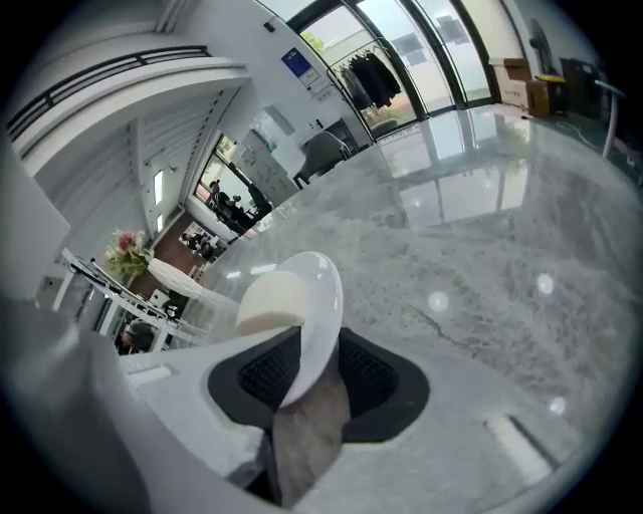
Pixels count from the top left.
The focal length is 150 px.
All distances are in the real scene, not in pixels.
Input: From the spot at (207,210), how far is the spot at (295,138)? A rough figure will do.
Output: Approximately 452 centimetres.
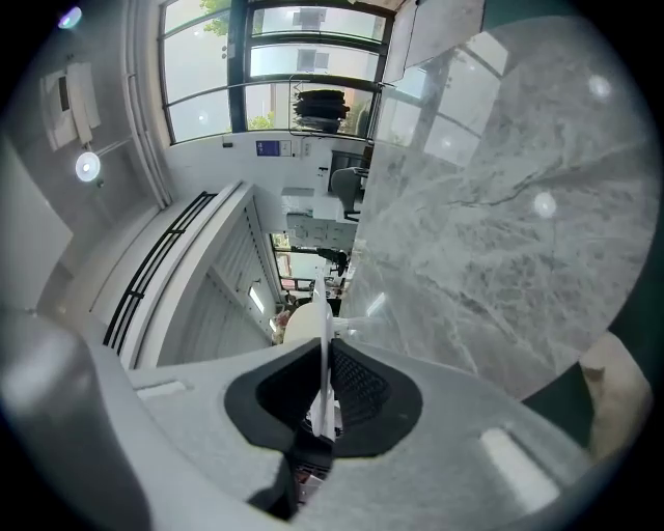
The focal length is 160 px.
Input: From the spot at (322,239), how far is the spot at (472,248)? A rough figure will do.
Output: Approximately 354 centimetres.
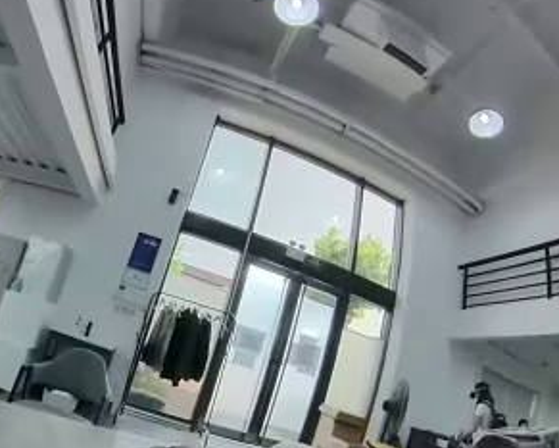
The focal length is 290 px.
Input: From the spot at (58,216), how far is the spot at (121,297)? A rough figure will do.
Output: Approximately 130 centimetres.
